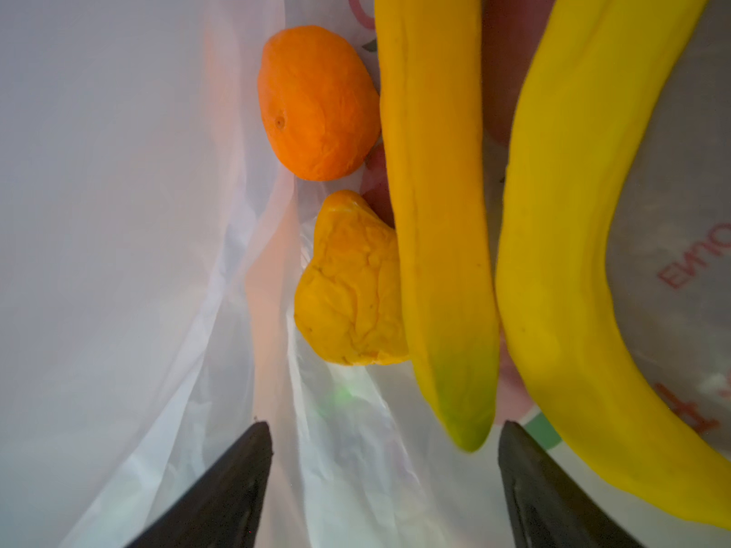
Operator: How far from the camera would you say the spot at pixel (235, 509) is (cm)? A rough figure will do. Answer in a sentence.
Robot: The spot at pixel (235, 509) lies at roughly 8 centimetres from the camera.
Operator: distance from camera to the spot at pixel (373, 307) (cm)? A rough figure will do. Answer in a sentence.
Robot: The spot at pixel (373, 307) is at a depth of 11 centimetres.
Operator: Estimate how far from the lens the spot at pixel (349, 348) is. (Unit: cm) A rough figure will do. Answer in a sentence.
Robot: The distance between the lens and the spot at pixel (349, 348) is 11 centimetres.
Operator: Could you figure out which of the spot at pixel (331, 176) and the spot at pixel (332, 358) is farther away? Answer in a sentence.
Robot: Between the spot at pixel (332, 358) and the spot at pixel (331, 176), the one that lies farther from the camera is the spot at pixel (331, 176).
